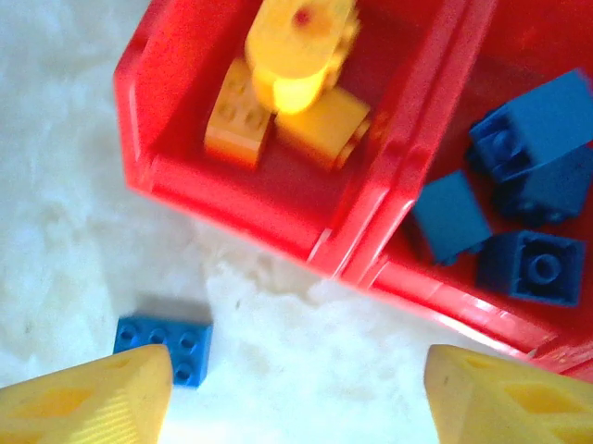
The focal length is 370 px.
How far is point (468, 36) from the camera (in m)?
0.148
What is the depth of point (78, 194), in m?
0.220
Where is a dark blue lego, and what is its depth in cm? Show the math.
Position in the image: (451, 222)
Opposite edges: (433, 182), (464, 250)
Size in pixels = √((464 − 433)² + (250 − 182)²) = 75 px
True size ≈ 3.8 cm
Distance from the camera = focal length × true size ÷ size in pixels = 370 × 3.8 ÷ 75 = 18.7 cm
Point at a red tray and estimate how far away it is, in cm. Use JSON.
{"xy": [437, 55], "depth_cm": 14.7}
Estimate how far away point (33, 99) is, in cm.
22.6
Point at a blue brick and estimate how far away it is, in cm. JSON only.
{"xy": [550, 194], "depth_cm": 18.7}
